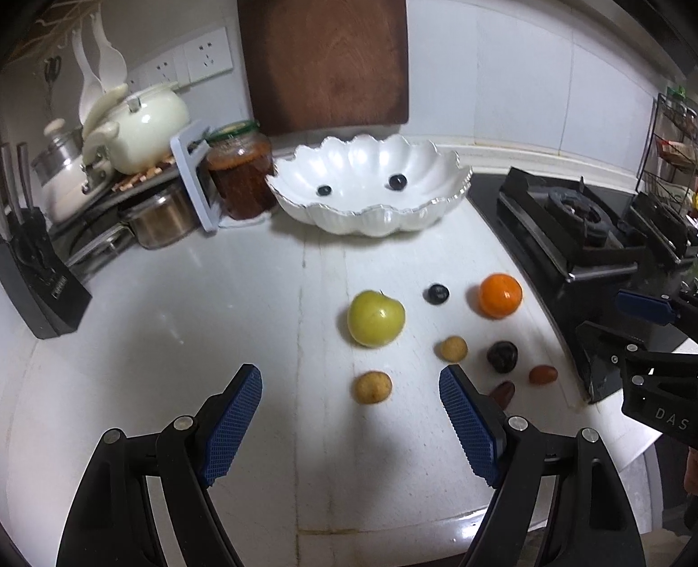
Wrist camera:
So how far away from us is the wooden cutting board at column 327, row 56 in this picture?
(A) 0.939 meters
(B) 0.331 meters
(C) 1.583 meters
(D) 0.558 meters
B
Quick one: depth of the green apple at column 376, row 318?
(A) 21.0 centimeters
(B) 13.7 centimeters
A
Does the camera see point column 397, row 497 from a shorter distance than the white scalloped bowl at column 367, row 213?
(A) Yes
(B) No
A
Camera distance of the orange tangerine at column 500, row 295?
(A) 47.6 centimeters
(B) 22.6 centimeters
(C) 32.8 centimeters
B
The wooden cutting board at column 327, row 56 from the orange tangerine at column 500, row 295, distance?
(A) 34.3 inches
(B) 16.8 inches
B
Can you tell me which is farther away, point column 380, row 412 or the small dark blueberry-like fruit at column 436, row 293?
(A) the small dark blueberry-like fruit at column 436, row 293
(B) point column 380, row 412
A
